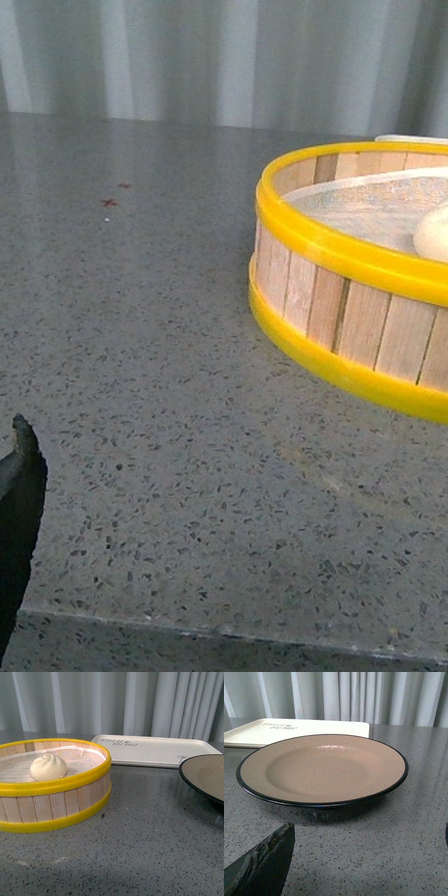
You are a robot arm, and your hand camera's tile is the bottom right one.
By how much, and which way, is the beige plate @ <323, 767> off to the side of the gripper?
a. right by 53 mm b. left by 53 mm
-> b. left by 53 mm
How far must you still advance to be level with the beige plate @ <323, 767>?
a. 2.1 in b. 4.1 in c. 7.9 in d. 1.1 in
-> c. 7.9 in
